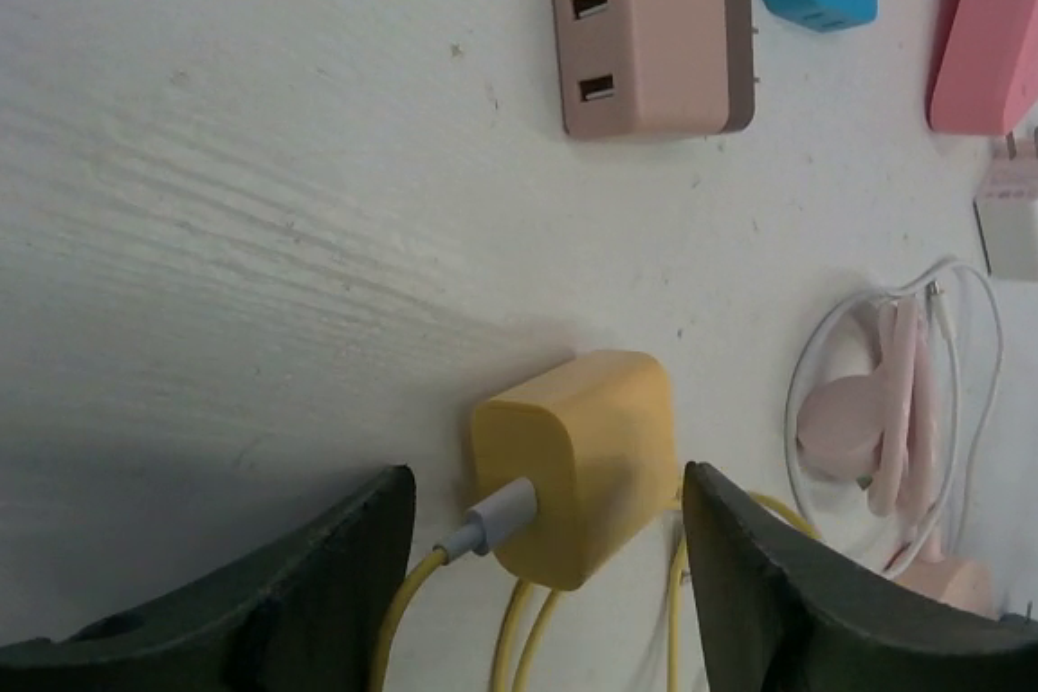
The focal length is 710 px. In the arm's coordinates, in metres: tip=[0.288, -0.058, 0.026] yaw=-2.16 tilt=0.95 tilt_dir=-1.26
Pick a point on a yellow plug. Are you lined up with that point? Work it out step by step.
Yellow plug: pixel (582, 431)
Going straight down, the gripper lands at: (549, 473)
Offset right in the picture ≈ -0.001 m
Offset up in the picture ≈ 0.012 m
Picture right, in the arm's axes = (cos(yaw), sin(yaw)) = (cos(-2.16), sin(-2.16)) = (-0.556, -0.831)
Picture up, in the arm's axes = (-sin(yaw), cos(yaw)) = (0.831, -0.556)
Move = offset right * picture right + offset up * picture up = -0.001 * (-0.556, -0.831) + 0.012 * (0.831, -0.556) = (0.011, -0.006) m
Goal = tip + move = (0.288, -0.058) + (0.011, -0.006) = (0.299, -0.064) m
Length of the move = sqrt(0.011^2 + (-0.006)^2) = 0.013 m
Lined up (within 0.02 m)? 0.013 < 0.02, so yes
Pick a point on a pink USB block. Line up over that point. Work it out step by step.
Pink USB block: pixel (1028, 9)
Going straight down, the gripper lands at: (549, 473)
Offset right in the picture ≈ 0.241 m
Offset up in the picture ≈ 0.145 m
Picture right, in the arm's axes = (cos(yaw), sin(yaw)) = (cos(-2.16), sin(-2.16)) = (-0.556, -0.831)
Picture up, in the arm's axes = (-sin(yaw), cos(yaw)) = (0.831, -0.556)
Move = offset right * picture right + offset up * picture up = 0.241 * (-0.556, -0.831) + 0.145 * (0.831, -0.556) = (-0.014, -0.281) m
Goal = tip + move = (0.288, -0.058) + (-0.014, -0.281) = (0.274, -0.339) m
Length of the move = sqrt((-0.014)^2 + (-0.281)^2) = 0.281 m
Lined up already (within 0.02 m)? 0.281 >= 0.02, so no
